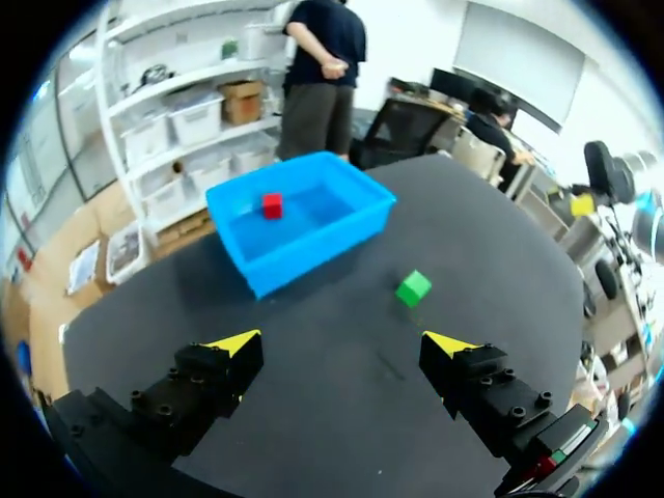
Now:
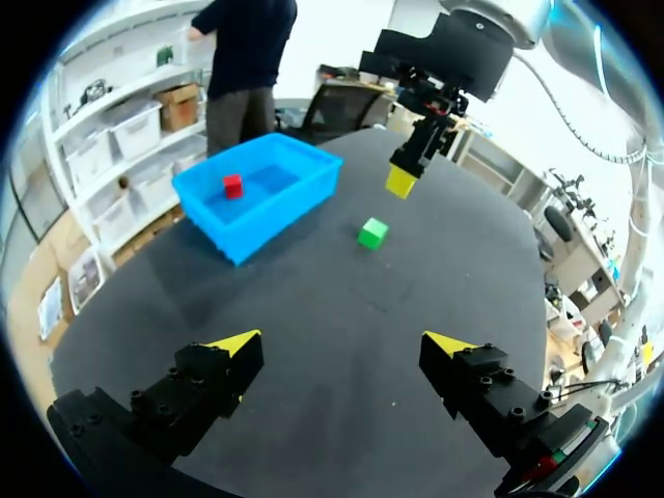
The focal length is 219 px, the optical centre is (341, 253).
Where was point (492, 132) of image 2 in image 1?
[555, 170]
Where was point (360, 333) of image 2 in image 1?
[369, 400]
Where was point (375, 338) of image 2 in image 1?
[382, 408]
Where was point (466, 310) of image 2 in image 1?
hidden
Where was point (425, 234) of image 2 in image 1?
[472, 294]
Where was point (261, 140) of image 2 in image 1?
[312, 158]
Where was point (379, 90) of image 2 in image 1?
[447, 112]
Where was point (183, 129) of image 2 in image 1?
[245, 124]
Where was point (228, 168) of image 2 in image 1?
[270, 185]
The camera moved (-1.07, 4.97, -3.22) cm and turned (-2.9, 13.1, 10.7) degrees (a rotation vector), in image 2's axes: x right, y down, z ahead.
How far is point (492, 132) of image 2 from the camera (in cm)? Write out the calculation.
In image 1: (555, 170)
Lens distortion: too large to triangulate
Depth by eye ≈ 185.3 cm
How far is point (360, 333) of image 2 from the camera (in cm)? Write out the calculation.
In image 1: (369, 400)
Lens distortion: too large to triangulate
Depth by eye ≈ 23.5 cm
